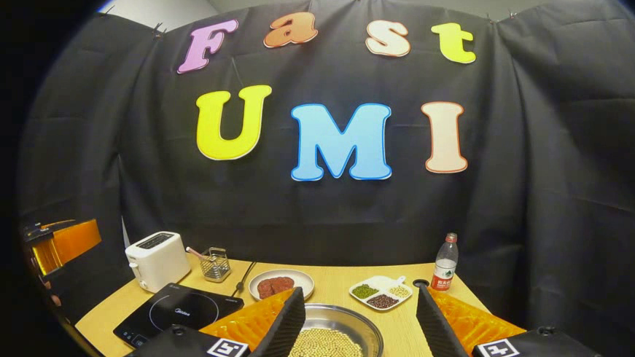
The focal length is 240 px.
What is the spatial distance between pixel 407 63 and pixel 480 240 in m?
0.863

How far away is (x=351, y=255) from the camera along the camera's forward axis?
2.729 ft

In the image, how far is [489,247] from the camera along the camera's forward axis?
70.4 centimetres

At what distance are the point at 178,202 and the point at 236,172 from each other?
0.331 meters

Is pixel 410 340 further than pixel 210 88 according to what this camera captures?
No

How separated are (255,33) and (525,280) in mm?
1560

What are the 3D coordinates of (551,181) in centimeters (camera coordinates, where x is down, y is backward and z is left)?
(-0.6, -48.6, -76.2)

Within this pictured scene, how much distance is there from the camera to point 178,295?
497 mm

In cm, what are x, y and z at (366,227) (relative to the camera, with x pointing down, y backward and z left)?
(20.4, -82.2, -17.5)

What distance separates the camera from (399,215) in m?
0.806

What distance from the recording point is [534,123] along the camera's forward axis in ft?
1.882

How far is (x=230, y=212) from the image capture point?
0.875m

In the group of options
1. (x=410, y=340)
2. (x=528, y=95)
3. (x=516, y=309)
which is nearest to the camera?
(x=410, y=340)

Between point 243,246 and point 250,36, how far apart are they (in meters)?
1.014

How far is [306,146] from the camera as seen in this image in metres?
0.831

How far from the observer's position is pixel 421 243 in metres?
0.798

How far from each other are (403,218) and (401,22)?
974 mm

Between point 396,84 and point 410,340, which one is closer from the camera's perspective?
point 410,340

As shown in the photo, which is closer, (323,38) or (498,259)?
(498,259)

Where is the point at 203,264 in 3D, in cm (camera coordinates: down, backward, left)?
(32.1, -70.4, 41.3)

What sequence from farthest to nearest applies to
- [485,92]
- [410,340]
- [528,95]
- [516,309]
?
[485,92] > [528,95] > [516,309] > [410,340]

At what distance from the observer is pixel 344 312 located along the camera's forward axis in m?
0.468

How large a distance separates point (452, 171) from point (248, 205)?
0.786 meters
